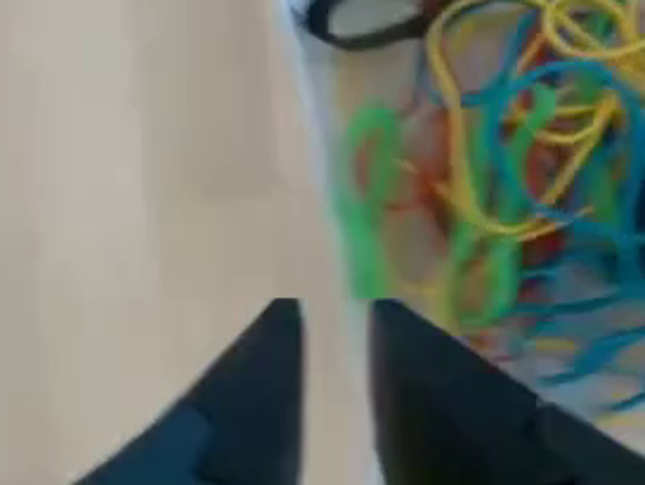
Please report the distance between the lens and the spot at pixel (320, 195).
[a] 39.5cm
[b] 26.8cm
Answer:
b
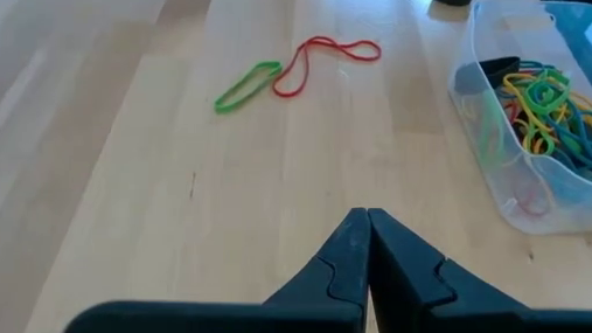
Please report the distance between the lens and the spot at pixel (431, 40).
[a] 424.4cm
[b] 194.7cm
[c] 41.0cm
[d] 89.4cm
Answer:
c
